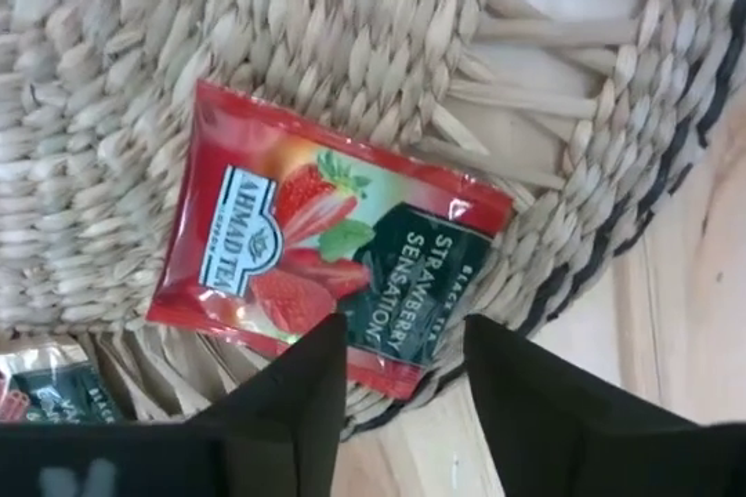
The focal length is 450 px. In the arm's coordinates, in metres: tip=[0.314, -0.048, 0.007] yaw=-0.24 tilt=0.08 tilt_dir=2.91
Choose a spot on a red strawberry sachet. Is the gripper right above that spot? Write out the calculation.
Red strawberry sachet: at (321, 269)
Where the gripper would land: (407, 313)
Offset right in the picture ≈ -0.022 m
Offset up in the picture ≈ 0.012 m
Picture right, in the arm's axes = (cos(yaw), sin(yaw)) = (cos(-0.24), sin(-0.24)) = (0.971, -0.238)
Picture up, in the arm's axes = (-sin(yaw), cos(yaw)) = (0.238, 0.971)
Move = offset right * picture right + offset up * picture up = -0.022 * (0.971, -0.238) + 0.012 * (0.238, 0.971) = (-0.019, 0.017) m
New position = tip + move = (0.314, -0.048) + (-0.019, 0.017) = (0.295, -0.031) m
Length of the move = sqrt((-0.019)^2 + 0.017^2) = 0.025 m
Lined up (within 0.02 m)? 0.025 >= 0.02, so no
